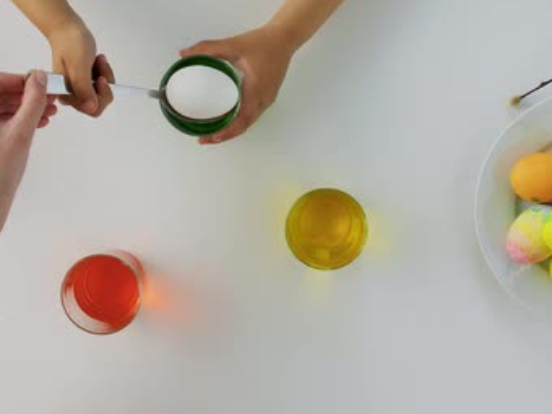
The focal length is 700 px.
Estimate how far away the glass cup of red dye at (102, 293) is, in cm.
76.2
